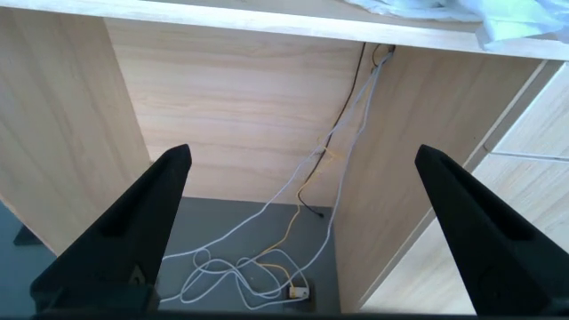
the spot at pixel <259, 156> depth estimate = 108.3 cm
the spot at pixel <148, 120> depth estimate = 97.7 cm
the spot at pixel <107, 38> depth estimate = 77.5 cm
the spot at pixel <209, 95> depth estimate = 90.4 cm
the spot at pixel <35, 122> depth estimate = 57.8 cm
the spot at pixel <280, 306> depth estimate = 102.4 cm
